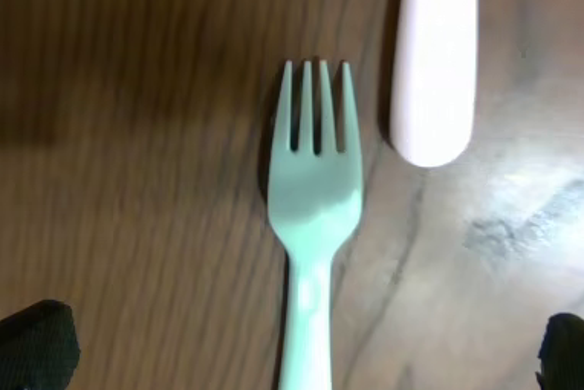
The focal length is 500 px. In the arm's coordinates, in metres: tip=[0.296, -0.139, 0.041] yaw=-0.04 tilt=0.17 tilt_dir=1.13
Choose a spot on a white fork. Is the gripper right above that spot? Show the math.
White fork: at (314, 181)
Where the gripper would land: (293, 247)
Gap right in the image ≈ 0.006 m
Gap up in the image ≈ 0.020 m
Image right, in the arm's axes = (cos(yaw), sin(yaw)) = (cos(-0.04), sin(-0.04)) = (0.999, -0.040)
Image up, in the arm's axes = (-sin(yaw), cos(yaw)) = (0.040, 0.999)
Move = gap right × image right + gap up × image up = 0.006 × (0.999, -0.040) + 0.020 × (0.040, 0.999) = (0.007, 0.020) m
New position = tip + move = (0.296, -0.139) + (0.007, 0.020) = (0.303, -0.119) m
Length of the move = √(0.007² + 0.020²) = 0.021 m
Lined up (within 0.02 m)? 0.021 ≥ 0.02, so no
